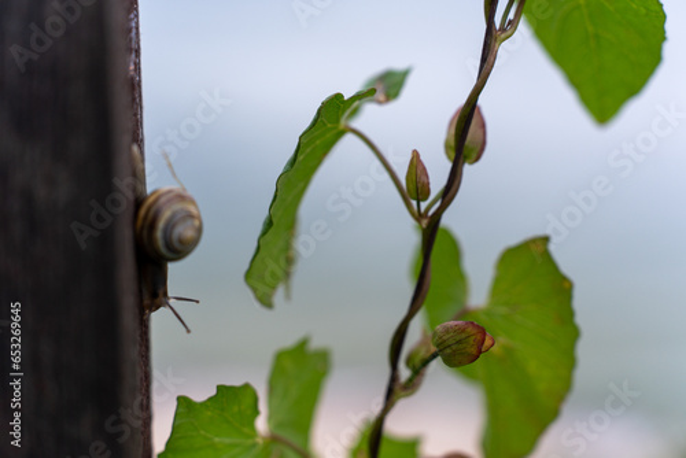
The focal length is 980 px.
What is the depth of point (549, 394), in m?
0.345
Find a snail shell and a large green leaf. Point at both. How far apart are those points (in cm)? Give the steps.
Snail shell: pixel (169, 224), depth ≈ 24.3 cm
Large green leaf: pixel (301, 176), depth ≈ 29.5 cm
Offset in the image plane ≈ 3.4 cm
Depth offset = 29.5 - 24.3 = 5.2 cm
Straight-line distance = sqrt(offset in the image plane^2 + depth offset^2) = sqrt(3.4^2 + 5.2^2) = 6.2 cm
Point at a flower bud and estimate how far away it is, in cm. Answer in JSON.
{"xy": [461, 342], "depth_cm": 25.1}
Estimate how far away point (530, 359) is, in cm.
34.4
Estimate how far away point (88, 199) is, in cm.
22.3
